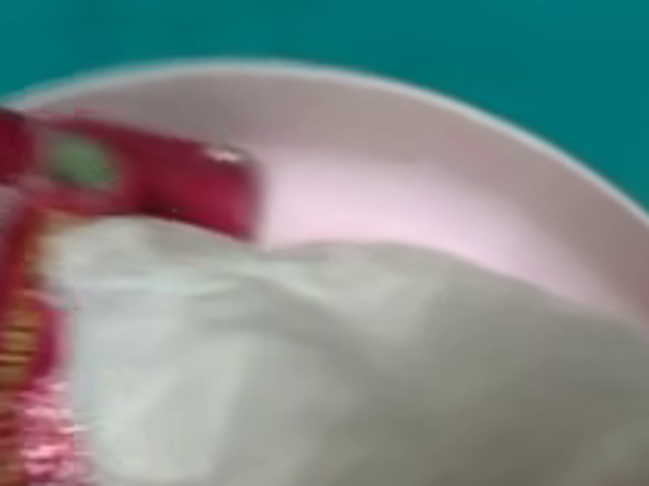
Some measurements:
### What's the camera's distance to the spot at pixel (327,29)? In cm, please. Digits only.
18.1

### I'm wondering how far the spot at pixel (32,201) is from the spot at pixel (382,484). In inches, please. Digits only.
2.4

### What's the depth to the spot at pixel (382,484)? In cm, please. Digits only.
13.4

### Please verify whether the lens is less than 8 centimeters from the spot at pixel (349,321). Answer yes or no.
no

